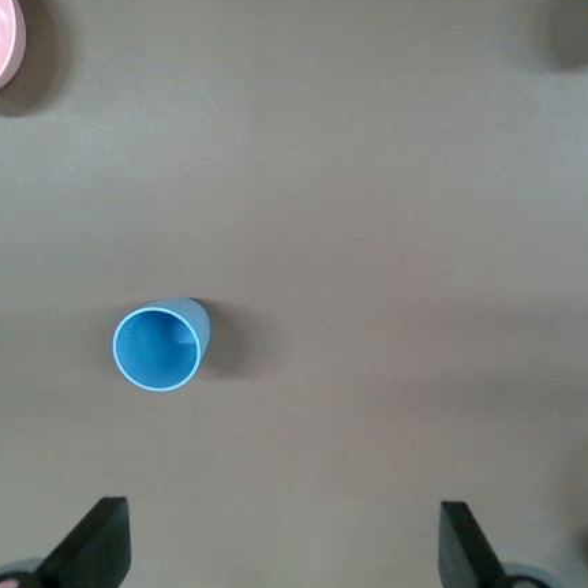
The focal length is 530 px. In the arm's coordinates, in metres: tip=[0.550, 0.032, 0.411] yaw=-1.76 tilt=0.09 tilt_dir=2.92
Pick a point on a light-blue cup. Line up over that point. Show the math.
Light-blue cup: pixel (161, 340)
Going straight down, the gripper lands at: (311, 297)
Gap right in the picture: about -0.157 m
Gap up in the picture: about -0.039 m
Picture right, in the arm's axes = (cos(yaw), sin(yaw)) = (cos(-1.76), sin(-1.76)) = (-0.188, -0.982)
Picture up, in the arm's axes = (-sin(yaw), cos(yaw)) = (0.982, -0.188)
Move = gap right * picture right + gap up * picture up = -0.157 * (-0.188, -0.982) + (-0.039) * (0.982, -0.188) = (-0.009, 0.162) m
Target = tip + move = (0.550, 0.032) + (-0.009, 0.162) = (0.541, 0.194) m
Length of the move = sqrt((-0.009)^2 + 0.162^2) = 0.162 m
Lined up to begin with (within 0.02 m)? 0.162 >= 0.02, so no
